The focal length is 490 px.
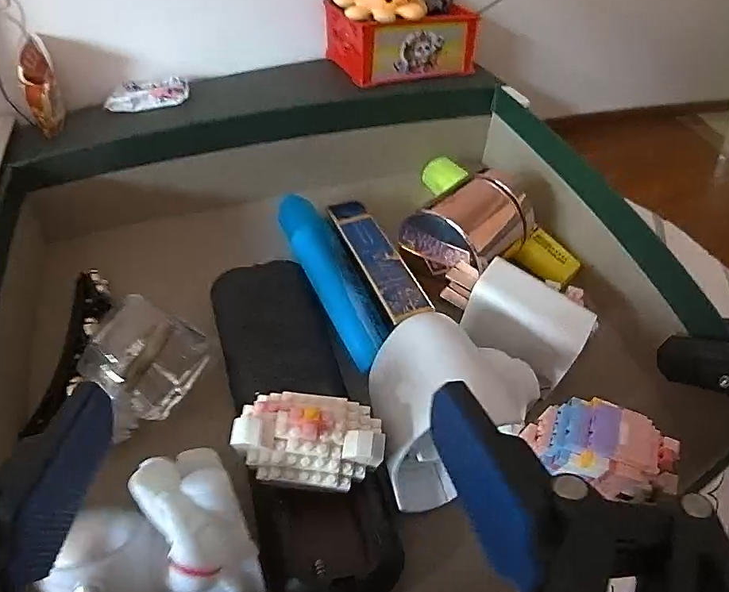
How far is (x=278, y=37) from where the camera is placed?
1072 millimetres

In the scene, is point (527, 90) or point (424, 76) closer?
point (424, 76)

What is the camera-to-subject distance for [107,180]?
21.9 cm

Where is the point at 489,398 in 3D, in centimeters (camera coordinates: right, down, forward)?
(3.8, 3.1, 14.1)

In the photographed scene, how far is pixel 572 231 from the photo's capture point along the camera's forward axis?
0.24 meters

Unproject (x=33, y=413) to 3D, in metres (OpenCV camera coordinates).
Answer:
(-0.130, 0.051, 0.160)

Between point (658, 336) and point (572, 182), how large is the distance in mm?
88

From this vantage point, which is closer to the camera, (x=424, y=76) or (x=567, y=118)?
(x=424, y=76)

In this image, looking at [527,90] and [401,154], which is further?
[527,90]

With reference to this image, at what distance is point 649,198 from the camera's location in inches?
61.06

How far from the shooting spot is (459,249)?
0.657ft

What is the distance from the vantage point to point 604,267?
223 mm

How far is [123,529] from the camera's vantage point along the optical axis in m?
0.12

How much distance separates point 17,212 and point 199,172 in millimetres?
97

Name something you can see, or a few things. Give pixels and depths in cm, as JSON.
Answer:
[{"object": "brick model", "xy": [310, 442], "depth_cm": 13.3}, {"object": "white rabbit", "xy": [190, 536], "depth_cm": 11.0}]

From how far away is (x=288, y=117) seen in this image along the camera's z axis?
238mm

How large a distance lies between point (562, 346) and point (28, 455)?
0.17 metres

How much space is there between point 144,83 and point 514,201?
106.4 cm
